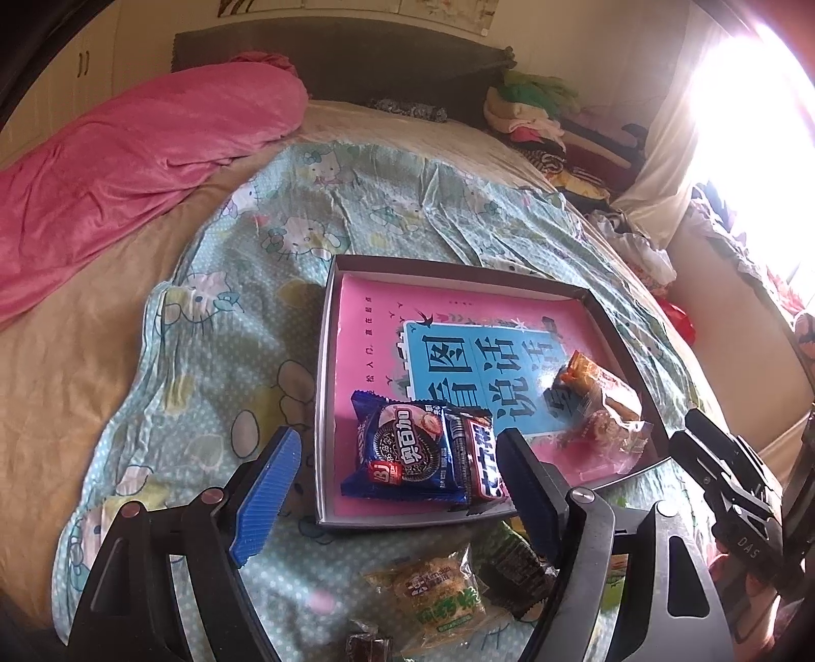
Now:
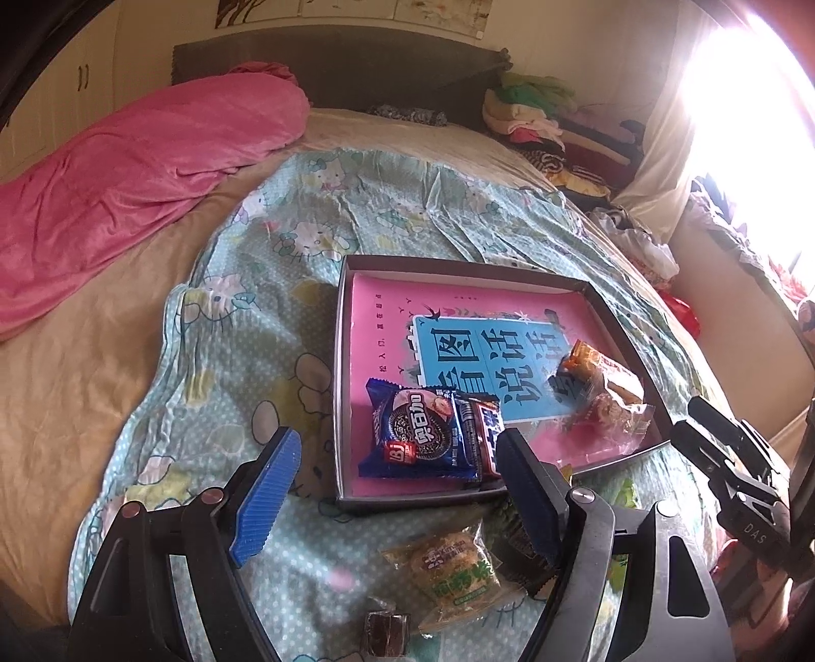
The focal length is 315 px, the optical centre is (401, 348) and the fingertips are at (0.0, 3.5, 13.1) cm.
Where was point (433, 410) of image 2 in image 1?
[422, 428]
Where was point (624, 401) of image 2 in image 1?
[622, 418]
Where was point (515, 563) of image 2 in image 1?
[502, 589]
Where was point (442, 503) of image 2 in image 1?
[428, 527]
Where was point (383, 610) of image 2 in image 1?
[364, 633]
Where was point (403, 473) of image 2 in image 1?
[388, 494]
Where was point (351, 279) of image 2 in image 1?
[340, 280]
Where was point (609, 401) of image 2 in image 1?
[607, 419]
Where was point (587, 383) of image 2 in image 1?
[584, 398]
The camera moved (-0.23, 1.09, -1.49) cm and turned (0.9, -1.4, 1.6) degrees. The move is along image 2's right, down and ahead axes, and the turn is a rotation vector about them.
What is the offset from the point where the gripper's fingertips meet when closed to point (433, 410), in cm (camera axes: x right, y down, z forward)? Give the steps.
In image 1: (422, 428)
Lens distortion: small
With the camera's turn undone = (422, 428) rotated by (-0.9, 1.4, -1.6) degrees = (432, 433)
Parallax in y = 433 − 410 = 23 px
Pixels from centre = 433 − 348 = 85 px
Depth = (focal length × move down − pixels from centre × move ahead) ÷ parallax = (315 × 1.09 − 85 × (-1.49)) ÷ 23 = (343.35 − (-126.65)) ÷ 23 = 470 ÷ 23 = 20.4 cm
Right of the camera = (x − centre x) × depth ÷ focal length = (433 − 401) × 20.4 ÷ 315 = 2.1 cm
Down from the camera = (y − centre y) × depth ÷ focal length = (410 − 348) × 20.4 ÷ 315 = 4.0 cm
From the fingertips = (right, down, depth) − fingertips = (2.1, 4.0, 20.4) − (0.0, 3.5, 13.1) = (2.1, 0.5, 7.3) cm
Between the fingers? no
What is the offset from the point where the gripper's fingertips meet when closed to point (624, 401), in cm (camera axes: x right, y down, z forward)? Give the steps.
In image 1: (622, 418)
Lens distortion: too large to triangulate
Depth ≈ 23.4 cm
Right of the camera ≈ 20.6 cm
Down from the camera ≈ 4.9 cm
From the fingertips = (right, down, depth) − fingertips = (20.6, 4.9, 23.4) − (0.0, 3.5, 13.1) = (20.6, 1.4, 10.3) cm
Between the fingers? no
